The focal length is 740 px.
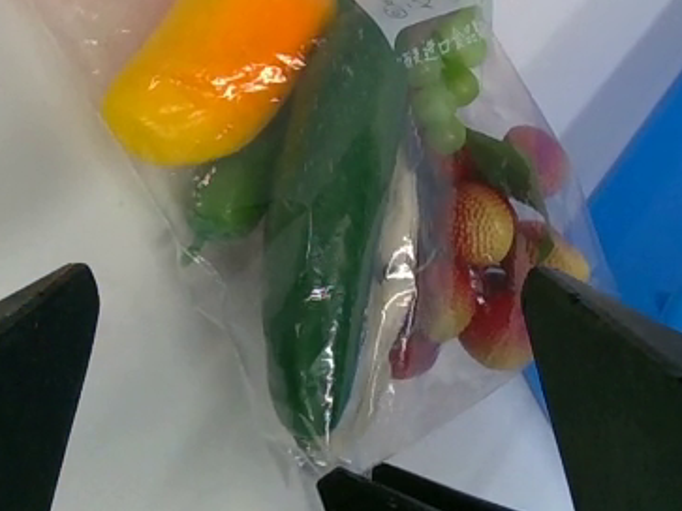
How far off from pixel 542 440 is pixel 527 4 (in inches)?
11.30

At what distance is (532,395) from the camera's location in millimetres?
489

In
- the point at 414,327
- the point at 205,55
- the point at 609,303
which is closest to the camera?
the point at 609,303

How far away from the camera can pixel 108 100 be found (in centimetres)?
26.9

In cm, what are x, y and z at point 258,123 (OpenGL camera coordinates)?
(-3.2, 5.2, -28.4)

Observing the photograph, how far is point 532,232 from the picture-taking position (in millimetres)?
346

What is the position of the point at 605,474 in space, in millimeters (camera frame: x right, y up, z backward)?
(40, -33, -115)

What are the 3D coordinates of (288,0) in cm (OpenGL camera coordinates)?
(-2.1, 10.0, -28.0)

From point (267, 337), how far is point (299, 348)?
1.5cm

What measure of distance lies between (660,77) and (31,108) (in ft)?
1.593

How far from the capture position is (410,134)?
30.4 centimetres

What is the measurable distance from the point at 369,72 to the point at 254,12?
5.0 centimetres

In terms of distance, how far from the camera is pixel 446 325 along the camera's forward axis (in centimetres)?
33.9

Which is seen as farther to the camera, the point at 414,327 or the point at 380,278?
the point at 414,327

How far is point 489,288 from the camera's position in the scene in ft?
1.128

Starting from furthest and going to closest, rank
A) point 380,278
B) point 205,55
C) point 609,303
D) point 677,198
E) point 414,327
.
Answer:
point 677,198 → point 414,327 → point 380,278 → point 205,55 → point 609,303

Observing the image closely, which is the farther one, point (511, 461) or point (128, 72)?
point (511, 461)

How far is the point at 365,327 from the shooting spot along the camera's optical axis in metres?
0.287

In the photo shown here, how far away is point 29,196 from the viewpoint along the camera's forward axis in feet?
0.922

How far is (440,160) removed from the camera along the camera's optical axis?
0.319 meters

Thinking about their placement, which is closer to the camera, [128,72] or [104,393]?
[128,72]

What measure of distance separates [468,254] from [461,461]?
0.170 m

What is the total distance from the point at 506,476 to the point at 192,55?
338mm
